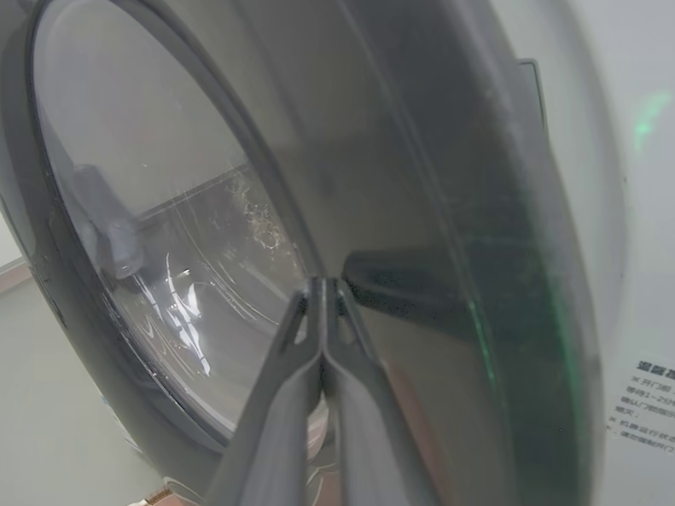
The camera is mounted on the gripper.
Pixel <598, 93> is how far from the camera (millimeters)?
Somewhere near 137 millimeters.
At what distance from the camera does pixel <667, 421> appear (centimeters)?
Its depth is about 17.5 centimeters.
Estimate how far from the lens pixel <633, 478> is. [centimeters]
I'd estimate 19.5 centimeters.
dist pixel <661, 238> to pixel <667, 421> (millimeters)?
Best guess: 82 millimeters.
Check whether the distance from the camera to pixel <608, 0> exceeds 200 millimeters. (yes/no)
no
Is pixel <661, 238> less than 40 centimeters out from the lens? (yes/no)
yes
